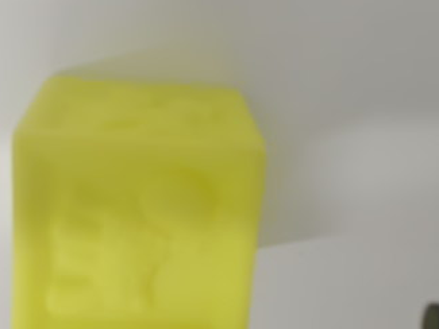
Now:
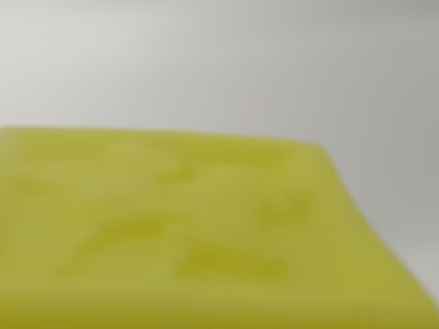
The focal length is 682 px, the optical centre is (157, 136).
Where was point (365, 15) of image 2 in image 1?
out of view
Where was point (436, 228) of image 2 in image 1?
out of view
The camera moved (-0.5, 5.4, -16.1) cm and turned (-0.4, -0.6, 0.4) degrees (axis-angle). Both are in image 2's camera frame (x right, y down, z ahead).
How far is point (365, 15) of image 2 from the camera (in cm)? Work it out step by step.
Match in image 1: out of view, so can't triangulate
Depth ≈ 35.4 cm
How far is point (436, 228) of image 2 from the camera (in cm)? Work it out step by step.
Match in image 1: out of view, so can't triangulate
Depth ≈ 38.9 cm
